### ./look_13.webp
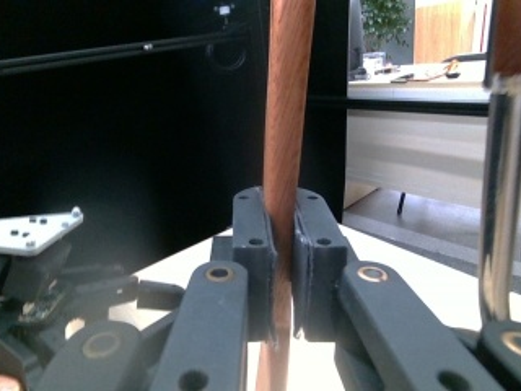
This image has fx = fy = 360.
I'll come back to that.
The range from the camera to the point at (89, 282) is 277 millimeters.
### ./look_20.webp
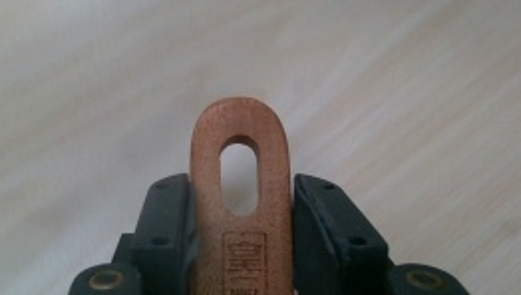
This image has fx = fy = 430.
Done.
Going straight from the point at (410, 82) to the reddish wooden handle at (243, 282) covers 119 millimeters.
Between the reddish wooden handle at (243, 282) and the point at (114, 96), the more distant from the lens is the point at (114, 96).
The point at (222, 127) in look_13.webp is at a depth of 1555 millimeters.
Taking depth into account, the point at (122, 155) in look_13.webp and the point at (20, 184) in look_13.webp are 345 millimeters apart.
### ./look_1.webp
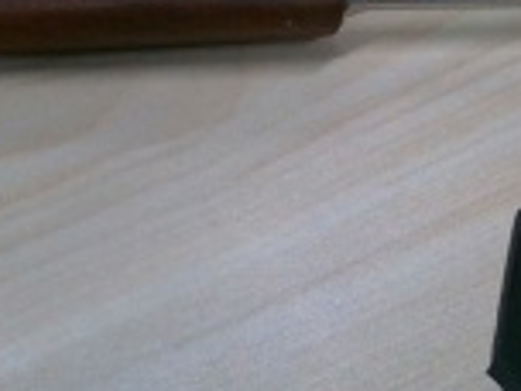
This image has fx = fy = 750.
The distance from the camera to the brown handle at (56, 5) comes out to 153 millimeters.
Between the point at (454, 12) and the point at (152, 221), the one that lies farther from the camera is the point at (454, 12).
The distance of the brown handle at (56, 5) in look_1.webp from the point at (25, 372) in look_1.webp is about 76 millimeters.
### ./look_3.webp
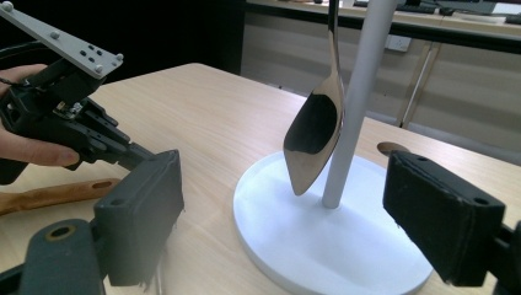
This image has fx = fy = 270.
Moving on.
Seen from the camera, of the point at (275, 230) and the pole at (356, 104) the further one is the point at (275, 230).
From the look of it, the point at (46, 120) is 211 millimeters from the camera.
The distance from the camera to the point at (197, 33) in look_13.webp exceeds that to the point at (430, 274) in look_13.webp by 882 millimeters.
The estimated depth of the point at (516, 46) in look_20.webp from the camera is 189 millimeters.
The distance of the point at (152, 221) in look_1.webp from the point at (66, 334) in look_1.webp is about 29 millimeters.
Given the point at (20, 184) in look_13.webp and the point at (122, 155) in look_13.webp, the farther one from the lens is the point at (122, 155) in look_13.webp.
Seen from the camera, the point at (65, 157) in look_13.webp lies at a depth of 1159 millimeters.
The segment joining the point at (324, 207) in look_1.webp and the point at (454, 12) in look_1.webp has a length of 66 millimeters.
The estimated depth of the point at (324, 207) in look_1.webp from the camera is 158 millimeters.
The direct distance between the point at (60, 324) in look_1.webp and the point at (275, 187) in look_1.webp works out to 53 millimeters.
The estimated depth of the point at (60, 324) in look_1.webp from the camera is 137 millimeters.
